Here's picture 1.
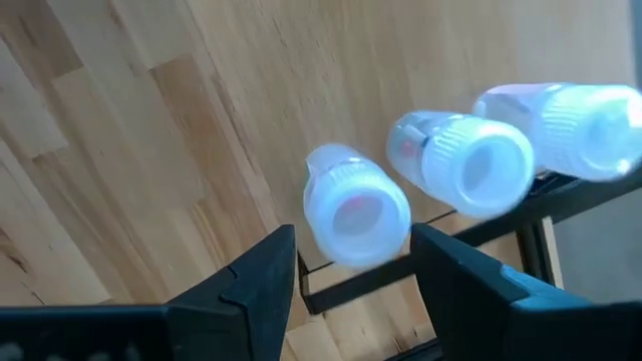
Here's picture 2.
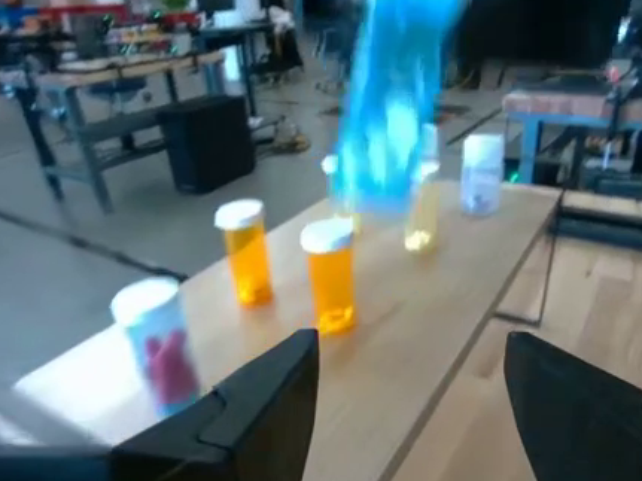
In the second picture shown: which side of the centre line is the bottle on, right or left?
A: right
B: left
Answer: A
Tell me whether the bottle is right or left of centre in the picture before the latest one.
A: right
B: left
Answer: A
